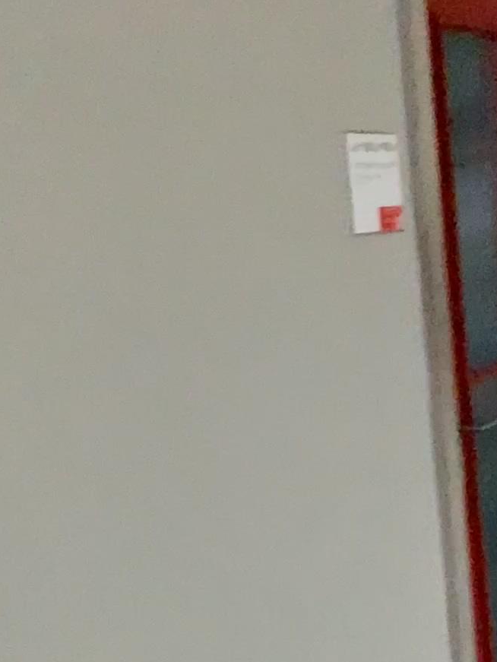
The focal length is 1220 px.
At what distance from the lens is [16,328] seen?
1783 mm

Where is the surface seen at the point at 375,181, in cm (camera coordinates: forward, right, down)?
(264, 27, -32)

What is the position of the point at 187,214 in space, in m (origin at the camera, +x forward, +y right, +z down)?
(2.12, -0.10, -0.20)

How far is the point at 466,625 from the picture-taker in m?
2.89

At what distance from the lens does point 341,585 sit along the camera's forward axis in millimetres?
2460

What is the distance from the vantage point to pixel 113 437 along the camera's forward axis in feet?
6.35

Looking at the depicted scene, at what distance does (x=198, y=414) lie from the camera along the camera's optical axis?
212cm

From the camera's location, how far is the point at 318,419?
2424 mm

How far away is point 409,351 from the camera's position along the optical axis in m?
2.72

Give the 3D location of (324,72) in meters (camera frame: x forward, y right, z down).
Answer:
(2.51, 0.15, -0.52)

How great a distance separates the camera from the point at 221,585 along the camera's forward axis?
7.04ft

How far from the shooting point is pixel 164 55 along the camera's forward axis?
2.09 meters
